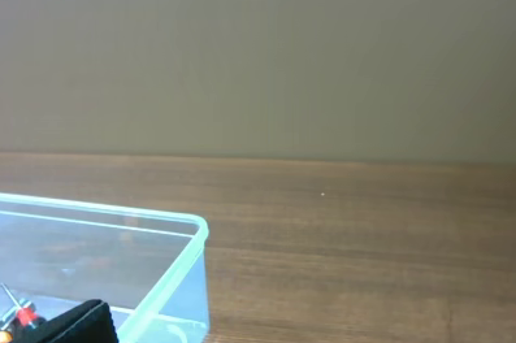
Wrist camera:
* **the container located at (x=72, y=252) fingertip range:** 350 mm
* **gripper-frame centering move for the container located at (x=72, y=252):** 219 mm to the left, then 148 mm down
